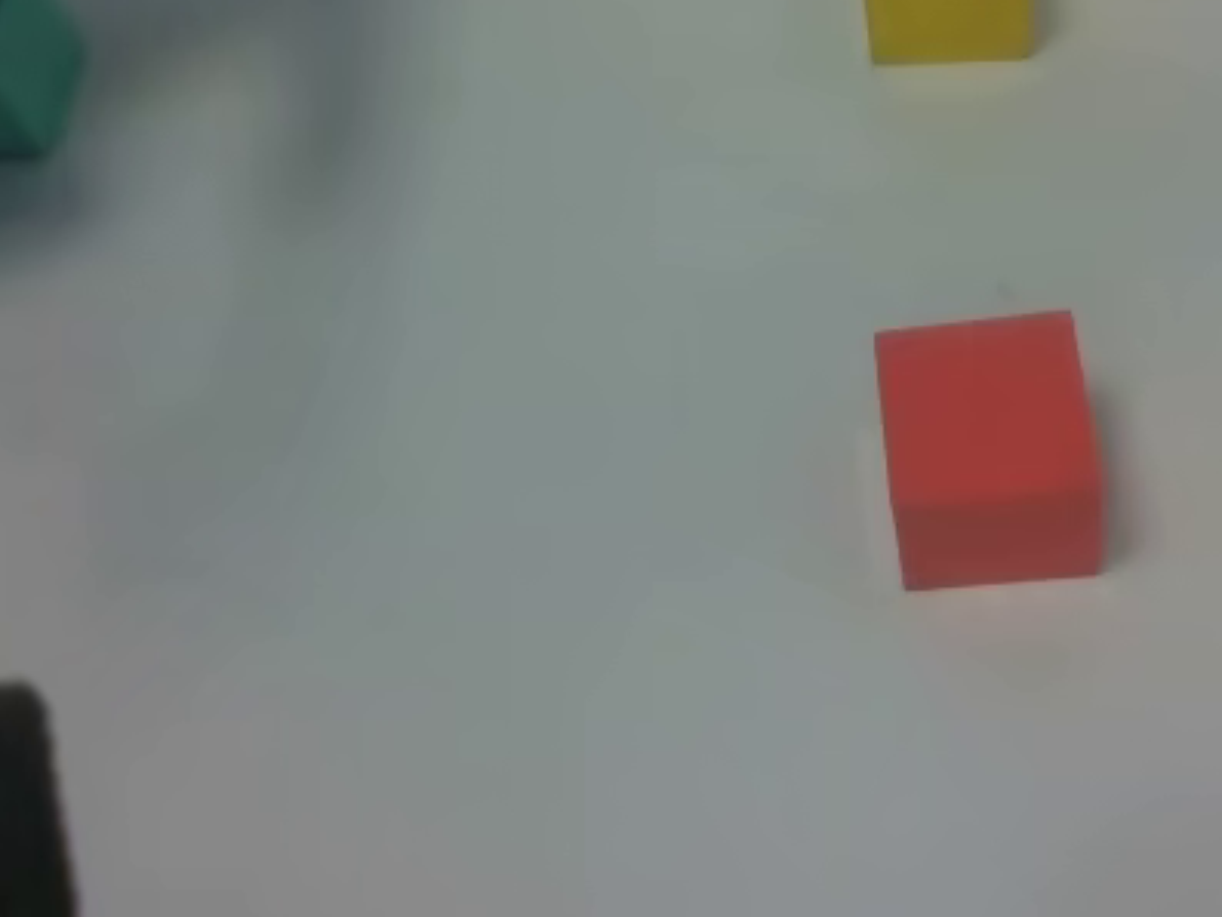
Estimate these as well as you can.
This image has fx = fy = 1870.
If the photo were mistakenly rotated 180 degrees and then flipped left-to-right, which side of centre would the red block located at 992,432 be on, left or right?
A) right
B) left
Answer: A) right
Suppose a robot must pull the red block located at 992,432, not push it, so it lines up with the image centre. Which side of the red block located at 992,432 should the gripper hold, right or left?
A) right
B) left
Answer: B) left
